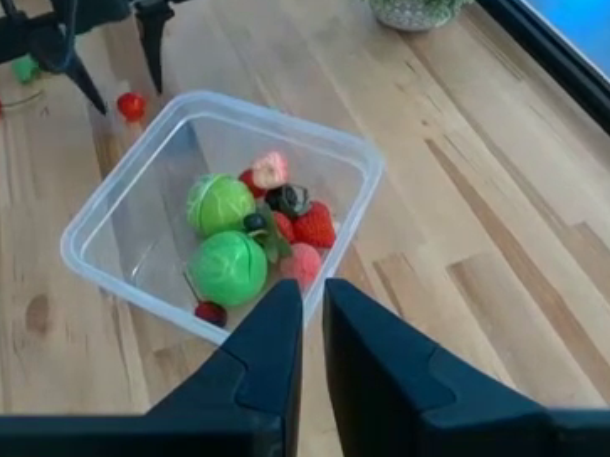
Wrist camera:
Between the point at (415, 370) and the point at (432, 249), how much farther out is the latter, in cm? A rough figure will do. 35 centimetres
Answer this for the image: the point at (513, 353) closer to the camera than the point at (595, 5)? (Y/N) Y
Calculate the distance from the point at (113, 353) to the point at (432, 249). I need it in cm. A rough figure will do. 25 centimetres
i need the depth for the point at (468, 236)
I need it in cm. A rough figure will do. 43 centimetres
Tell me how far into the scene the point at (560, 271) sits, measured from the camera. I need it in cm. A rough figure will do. 41 centimetres
